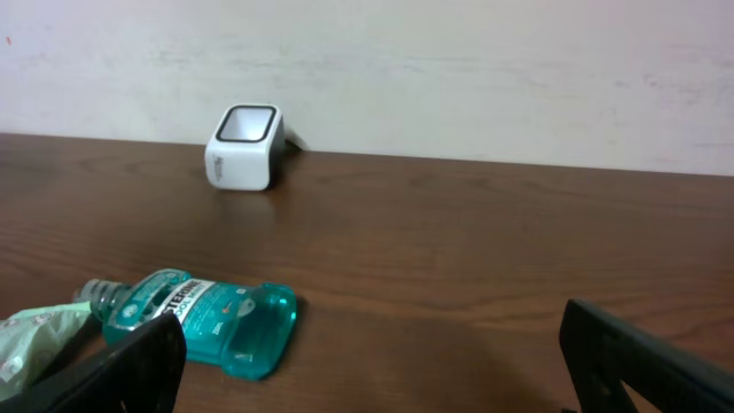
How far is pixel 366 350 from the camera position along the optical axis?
0.289 meters

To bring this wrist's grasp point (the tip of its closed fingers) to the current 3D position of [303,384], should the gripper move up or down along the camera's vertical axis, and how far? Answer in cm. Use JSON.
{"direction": "down", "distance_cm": 9.3}

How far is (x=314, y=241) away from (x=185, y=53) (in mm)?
394

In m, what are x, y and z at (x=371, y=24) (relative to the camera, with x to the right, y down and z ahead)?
(0.010, -0.252, 0.519)

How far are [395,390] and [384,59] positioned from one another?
1.446ft

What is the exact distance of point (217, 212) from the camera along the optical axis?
46.1 centimetres

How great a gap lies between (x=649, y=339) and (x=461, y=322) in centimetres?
25.3

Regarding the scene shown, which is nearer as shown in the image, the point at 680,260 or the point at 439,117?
the point at 680,260

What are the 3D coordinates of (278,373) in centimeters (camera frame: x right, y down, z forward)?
(-6.2, 12.3, 27.1)

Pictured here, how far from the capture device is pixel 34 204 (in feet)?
1.557

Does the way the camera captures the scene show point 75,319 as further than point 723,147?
No

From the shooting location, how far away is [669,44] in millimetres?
480

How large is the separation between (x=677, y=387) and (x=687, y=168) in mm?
661

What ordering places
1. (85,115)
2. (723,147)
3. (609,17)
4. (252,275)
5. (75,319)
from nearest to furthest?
(75,319), (252,275), (609,17), (723,147), (85,115)

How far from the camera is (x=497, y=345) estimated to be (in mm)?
292

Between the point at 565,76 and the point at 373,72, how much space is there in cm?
27.0

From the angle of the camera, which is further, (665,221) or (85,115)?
(85,115)

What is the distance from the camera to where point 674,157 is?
0.547 meters

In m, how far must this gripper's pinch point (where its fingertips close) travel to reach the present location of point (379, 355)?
0.207

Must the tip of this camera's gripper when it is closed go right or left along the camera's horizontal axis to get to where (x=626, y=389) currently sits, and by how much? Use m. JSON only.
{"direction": "right", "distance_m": 0.058}

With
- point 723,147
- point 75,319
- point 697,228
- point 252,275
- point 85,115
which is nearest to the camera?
point 75,319

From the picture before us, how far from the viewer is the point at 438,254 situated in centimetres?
39.2

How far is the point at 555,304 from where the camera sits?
0.330 m

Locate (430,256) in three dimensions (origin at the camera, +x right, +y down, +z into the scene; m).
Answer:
(0.070, 0.054, 0.389)

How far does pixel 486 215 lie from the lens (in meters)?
0.459

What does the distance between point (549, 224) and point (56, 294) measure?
1.699 feet

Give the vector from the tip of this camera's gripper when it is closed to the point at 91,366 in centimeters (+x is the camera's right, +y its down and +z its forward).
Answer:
(-5.0, -0.5, -2.7)
